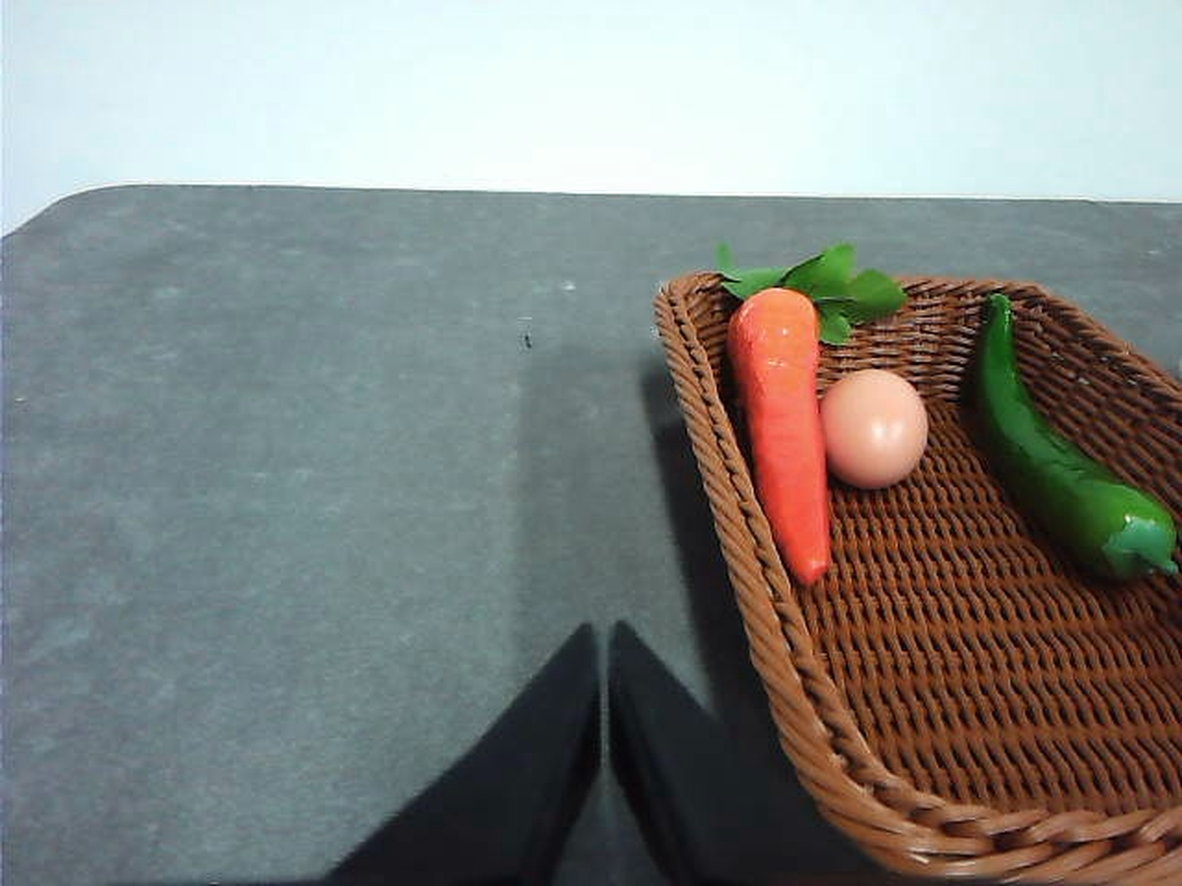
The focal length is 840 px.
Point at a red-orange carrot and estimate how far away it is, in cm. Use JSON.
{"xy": [783, 418], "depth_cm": 32.5}
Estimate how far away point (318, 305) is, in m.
0.501
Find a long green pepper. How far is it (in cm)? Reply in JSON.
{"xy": [1064, 475], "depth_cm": 31.2}
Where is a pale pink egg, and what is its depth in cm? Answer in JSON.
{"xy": [874, 425], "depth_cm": 32.6}
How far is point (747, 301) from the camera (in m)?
0.365
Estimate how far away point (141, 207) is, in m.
0.632
